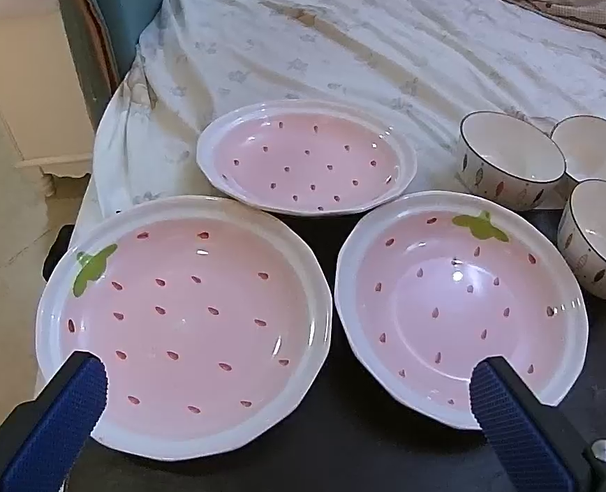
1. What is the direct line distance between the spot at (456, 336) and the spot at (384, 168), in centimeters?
Around 18.3 centimeters, point to point.
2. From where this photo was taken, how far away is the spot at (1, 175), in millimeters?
Looks like 1043 millimeters.
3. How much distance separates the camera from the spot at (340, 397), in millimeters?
Close to 266 millimeters.
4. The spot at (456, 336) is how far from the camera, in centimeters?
The spot at (456, 336) sits about 29.4 centimeters away.
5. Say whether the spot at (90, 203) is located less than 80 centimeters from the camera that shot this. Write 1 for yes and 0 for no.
1
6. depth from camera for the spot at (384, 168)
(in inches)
Around 16.0 inches.
